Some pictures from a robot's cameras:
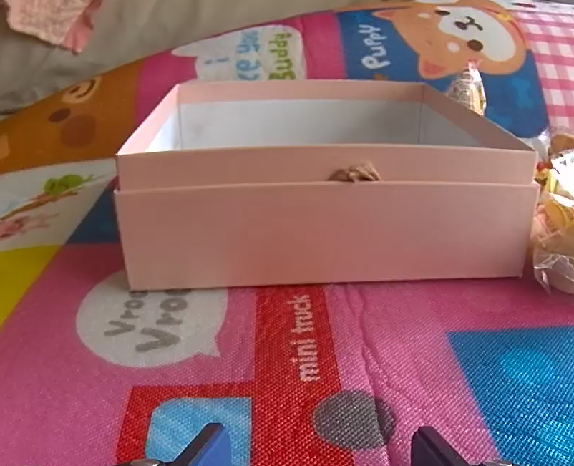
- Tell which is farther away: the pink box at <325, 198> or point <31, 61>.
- point <31, 61>
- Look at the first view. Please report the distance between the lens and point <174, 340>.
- 8.5in
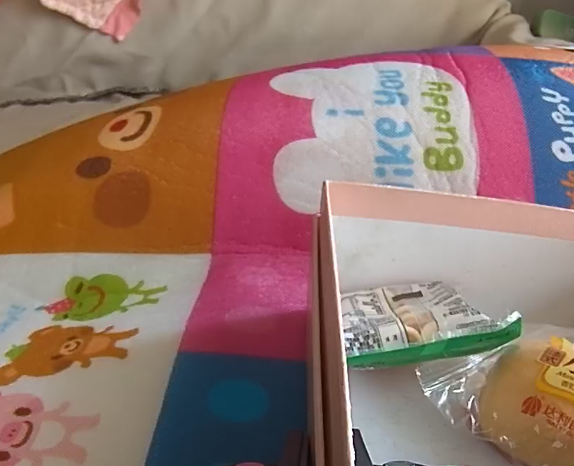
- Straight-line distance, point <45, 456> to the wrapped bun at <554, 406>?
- 7.2in
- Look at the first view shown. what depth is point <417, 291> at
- 9.8in
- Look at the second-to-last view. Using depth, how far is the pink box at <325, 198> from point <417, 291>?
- 2.5in
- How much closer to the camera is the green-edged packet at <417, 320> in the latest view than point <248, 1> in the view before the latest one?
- 34.5in
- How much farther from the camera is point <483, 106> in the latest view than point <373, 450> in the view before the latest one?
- 7.1in
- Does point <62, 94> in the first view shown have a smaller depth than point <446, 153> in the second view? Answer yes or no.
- no
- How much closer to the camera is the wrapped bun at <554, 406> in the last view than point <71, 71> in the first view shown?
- 37.1in
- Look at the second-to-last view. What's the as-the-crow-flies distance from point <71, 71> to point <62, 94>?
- 26.6in
